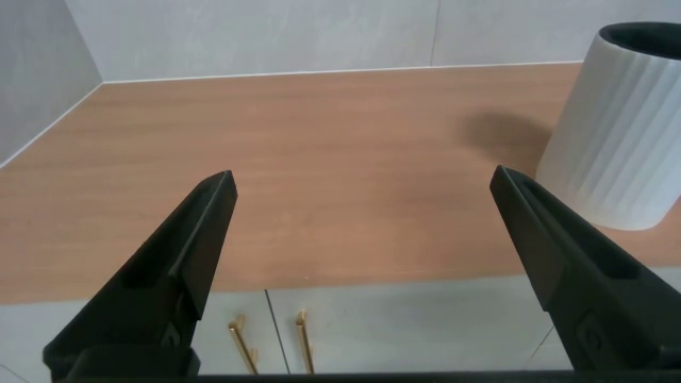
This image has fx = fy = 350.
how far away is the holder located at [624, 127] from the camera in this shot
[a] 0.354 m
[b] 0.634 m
[a]

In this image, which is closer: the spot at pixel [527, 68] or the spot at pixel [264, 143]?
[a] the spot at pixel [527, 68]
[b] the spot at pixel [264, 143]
[b]

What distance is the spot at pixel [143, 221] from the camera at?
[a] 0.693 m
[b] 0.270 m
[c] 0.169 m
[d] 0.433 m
[d]

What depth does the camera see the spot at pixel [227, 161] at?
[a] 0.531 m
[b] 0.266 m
[a]

